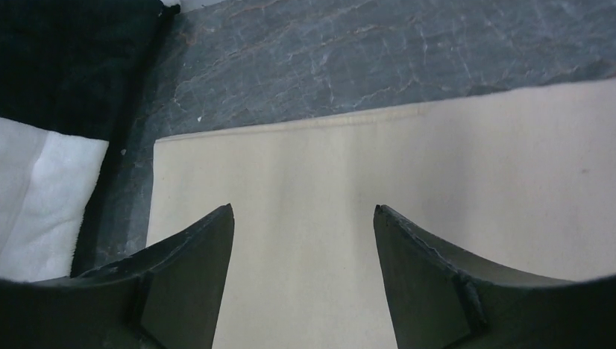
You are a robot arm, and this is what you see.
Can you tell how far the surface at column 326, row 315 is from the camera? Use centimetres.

22.2 centimetres.

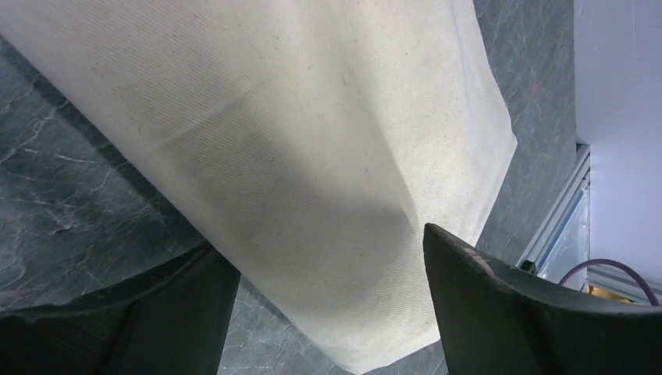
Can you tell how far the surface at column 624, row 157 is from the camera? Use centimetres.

46.1 centimetres.

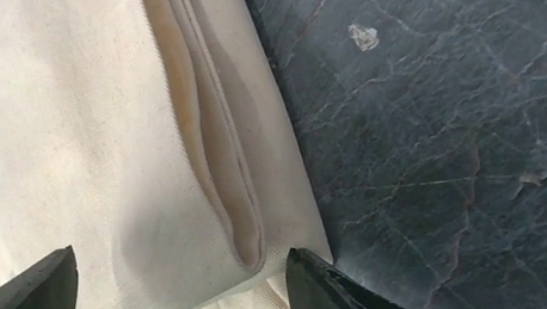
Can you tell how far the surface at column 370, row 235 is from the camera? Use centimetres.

15.4 centimetres.

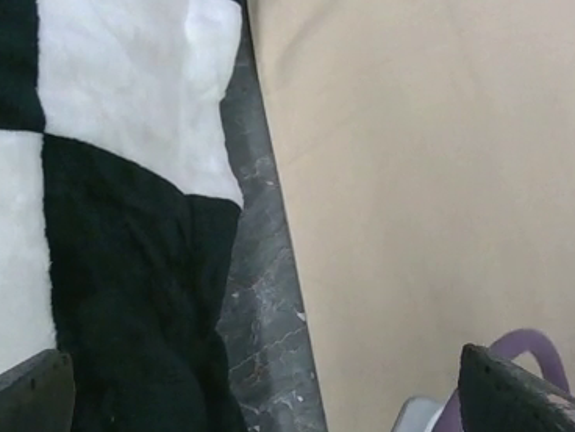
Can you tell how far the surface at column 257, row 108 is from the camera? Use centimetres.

47.2 centimetres.

